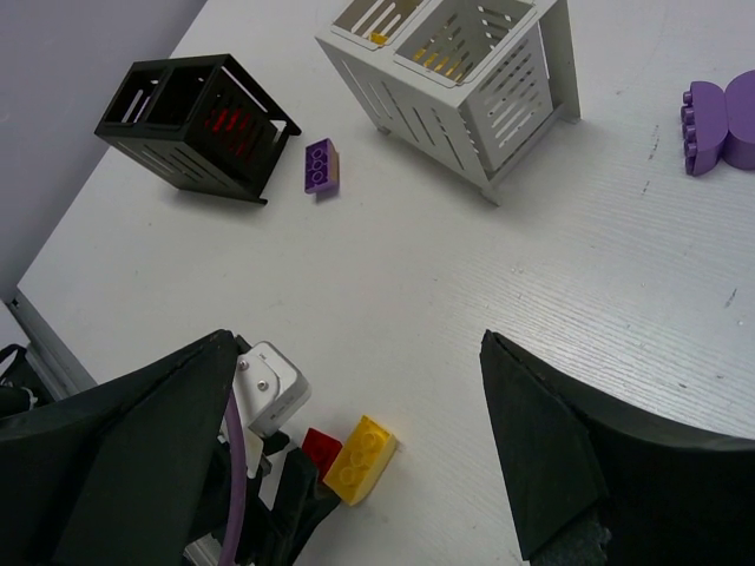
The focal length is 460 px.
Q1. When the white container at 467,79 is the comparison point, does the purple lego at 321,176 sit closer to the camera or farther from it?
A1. Farther

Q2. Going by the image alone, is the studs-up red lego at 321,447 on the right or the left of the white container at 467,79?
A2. Left

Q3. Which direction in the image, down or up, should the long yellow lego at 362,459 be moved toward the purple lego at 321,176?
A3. Up

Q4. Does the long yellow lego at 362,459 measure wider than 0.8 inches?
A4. Yes

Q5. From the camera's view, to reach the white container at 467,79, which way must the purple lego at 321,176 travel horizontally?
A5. Right

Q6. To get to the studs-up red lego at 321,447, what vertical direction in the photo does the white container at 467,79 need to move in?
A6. Down

